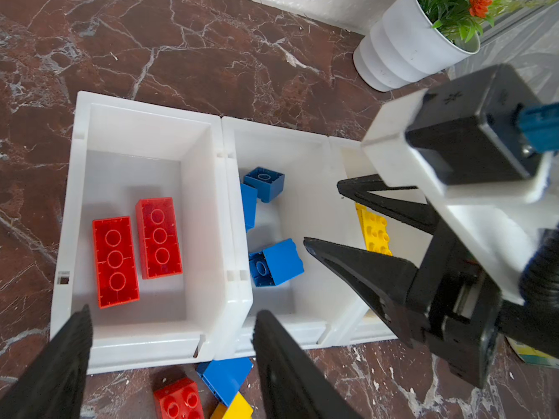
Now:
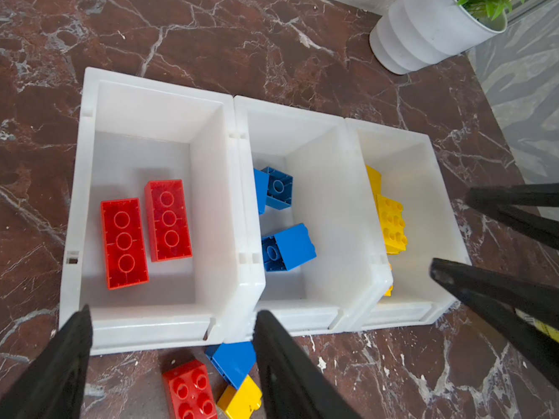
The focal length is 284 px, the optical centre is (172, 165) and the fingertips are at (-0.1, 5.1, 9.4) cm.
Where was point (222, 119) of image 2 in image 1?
[210, 139]
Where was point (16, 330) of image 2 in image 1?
[6, 350]
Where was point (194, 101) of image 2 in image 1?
[184, 122]
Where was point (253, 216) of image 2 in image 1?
[240, 233]
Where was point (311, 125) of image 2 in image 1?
[296, 143]
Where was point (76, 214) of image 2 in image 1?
[67, 233]
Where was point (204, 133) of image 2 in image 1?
[194, 152]
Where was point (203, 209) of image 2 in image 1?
[193, 227]
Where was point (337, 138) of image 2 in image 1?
[322, 155]
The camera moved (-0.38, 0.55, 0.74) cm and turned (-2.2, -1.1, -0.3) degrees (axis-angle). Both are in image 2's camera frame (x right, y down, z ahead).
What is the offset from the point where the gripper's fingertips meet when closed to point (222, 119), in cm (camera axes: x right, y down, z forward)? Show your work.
In image 1: (210, 139)
Lens distortion: small
With the camera's turn undone = (210, 139) rotated by (2.2, 1.1, 0.3) degrees = (216, 128)
Parallax in y = 128 - 119 = 9 px, too small to triangulate
Estimated depth: about 23.3 cm
Right of the camera: about 4.1 cm
Down from the camera: about -3.5 cm
From the fingertips = (right, down, depth) - fingertips = (4.1, -3.5, 23.3) - (-0.1, 5.1, 9.4) = (4.2, -8.6, 13.9) cm
Between the fingers? no
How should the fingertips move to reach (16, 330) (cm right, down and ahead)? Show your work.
In image 1: (6, 350)
Lens distortion: small
With the camera's turn undone = (6, 350) rotated by (2.2, 1.1, 0.3) degrees = (16, 332)
Parallax in y = 332 - 330 = 2 px, too small to triangulate
Estimated depth: about 20.7 cm
Right of the camera: about -11.5 cm
Down from the camera: about 11.2 cm
From the fingertips = (right, down, depth) - fingertips = (-11.5, 11.2, 20.7) - (-0.1, 5.1, 9.4) = (-11.4, 6.1, 11.3) cm
Between the fingers? no
